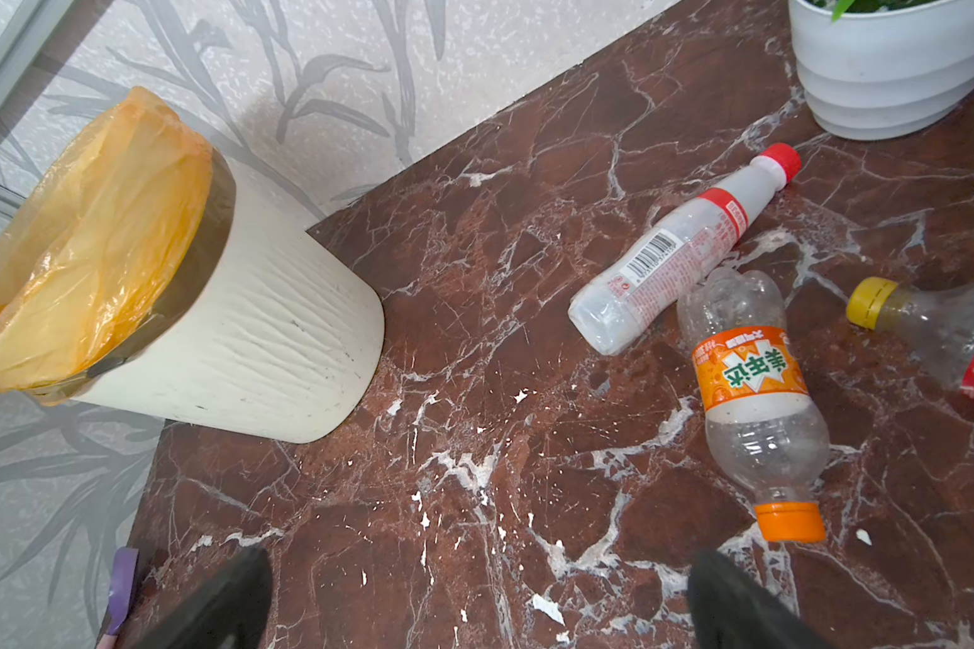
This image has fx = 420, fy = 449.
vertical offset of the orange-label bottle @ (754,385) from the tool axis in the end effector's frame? Down 55 millimeters.
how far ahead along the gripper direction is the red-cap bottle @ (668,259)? About 241 millimeters.
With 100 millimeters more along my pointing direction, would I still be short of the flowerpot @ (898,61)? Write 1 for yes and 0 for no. 1
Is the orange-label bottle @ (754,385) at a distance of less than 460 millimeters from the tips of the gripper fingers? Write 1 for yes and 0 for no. 1
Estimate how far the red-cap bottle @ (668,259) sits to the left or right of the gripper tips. Right 142 millimeters.
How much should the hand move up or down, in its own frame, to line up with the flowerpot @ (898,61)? Up 106 millimeters.
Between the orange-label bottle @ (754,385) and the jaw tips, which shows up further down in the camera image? The jaw tips.
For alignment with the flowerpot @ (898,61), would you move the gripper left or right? Right.
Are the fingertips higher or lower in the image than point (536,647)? Higher.
